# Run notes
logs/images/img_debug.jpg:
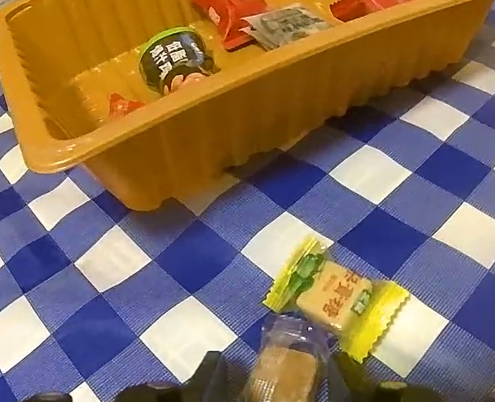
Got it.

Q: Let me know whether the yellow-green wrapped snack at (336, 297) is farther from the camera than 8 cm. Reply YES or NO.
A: YES.
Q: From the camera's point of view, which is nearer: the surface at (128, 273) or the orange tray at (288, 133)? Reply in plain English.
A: The surface at (128, 273) sits closer.
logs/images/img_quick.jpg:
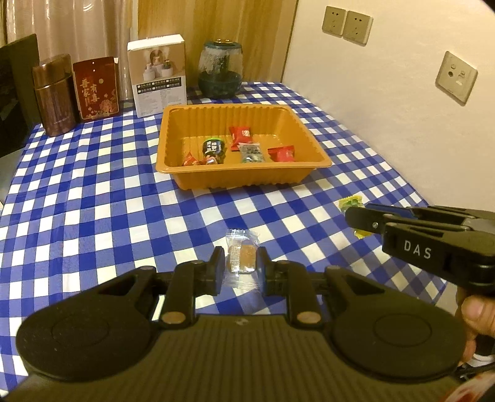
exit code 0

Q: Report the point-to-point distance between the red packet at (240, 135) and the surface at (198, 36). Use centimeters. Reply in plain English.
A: Roughly 37.4 cm in a straight line.
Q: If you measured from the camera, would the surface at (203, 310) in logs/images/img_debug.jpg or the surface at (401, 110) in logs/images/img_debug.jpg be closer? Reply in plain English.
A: the surface at (203, 310) in logs/images/img_debug.jpg
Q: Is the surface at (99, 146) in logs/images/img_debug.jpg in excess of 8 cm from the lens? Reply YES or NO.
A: YES.
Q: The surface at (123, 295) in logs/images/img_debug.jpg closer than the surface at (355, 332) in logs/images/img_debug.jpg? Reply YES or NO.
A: NO.
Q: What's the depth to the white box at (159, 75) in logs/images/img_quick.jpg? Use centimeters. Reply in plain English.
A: The camera is 46.4 cm from the white box at (159, 75) in logs/images/img_quick.jpg.
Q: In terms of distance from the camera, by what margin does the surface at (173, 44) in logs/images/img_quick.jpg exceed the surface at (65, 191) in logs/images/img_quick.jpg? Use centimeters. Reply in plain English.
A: It's 9.6 cm farther away.
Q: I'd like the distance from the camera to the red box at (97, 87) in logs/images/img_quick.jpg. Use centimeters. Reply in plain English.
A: 43.2 cm, roughly.
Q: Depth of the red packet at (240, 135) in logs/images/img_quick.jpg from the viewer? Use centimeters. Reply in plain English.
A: That's 44.8 cm.
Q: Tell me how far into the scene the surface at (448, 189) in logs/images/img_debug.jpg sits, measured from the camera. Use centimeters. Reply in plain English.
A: It's about 20.9 cm away.
